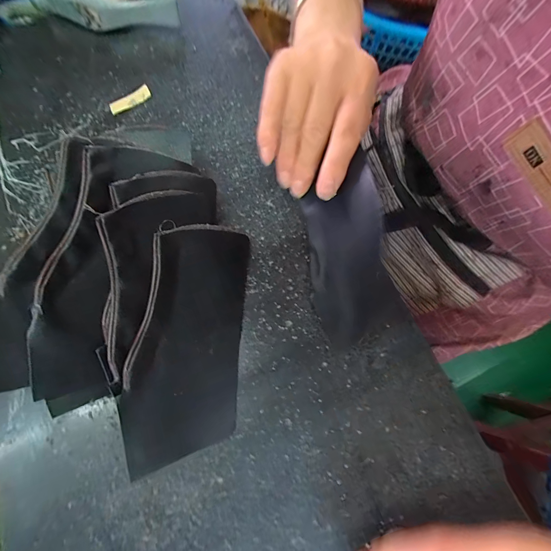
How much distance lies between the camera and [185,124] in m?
0.26

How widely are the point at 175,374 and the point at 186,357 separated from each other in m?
0.01

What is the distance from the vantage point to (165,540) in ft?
0.57

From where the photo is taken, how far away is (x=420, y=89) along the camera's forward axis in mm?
239

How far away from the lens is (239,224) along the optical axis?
23.3 cm

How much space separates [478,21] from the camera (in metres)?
0.18

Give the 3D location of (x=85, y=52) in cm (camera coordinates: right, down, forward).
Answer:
(-18.3, -21.5, 27.2)

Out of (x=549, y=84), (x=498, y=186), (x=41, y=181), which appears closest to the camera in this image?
(x=549, y=84)

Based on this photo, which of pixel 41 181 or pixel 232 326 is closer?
pixel 232 326

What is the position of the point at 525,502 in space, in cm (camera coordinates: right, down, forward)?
(51.8, 47.0, 58.4)

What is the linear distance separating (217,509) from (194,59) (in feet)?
1.25

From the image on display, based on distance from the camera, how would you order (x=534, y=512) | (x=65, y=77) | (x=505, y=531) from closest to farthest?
(x=505, y=531) < (x=65, y=77) < (x=534, y=512)

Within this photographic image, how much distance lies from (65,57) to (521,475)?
3.490 feet

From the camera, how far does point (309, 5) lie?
0.736ft

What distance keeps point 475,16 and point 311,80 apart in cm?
11.3

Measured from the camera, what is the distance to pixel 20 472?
7.04 inches

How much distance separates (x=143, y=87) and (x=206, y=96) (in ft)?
0.19

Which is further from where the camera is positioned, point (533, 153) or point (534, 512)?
point (534, 512)

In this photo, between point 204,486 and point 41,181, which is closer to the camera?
point 204,486

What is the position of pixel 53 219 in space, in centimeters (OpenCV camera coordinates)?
(-12.7, -3.2, 16.2)

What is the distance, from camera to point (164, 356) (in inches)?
7.08

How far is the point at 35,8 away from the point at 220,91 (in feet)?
0.67

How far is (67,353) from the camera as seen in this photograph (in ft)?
0.51
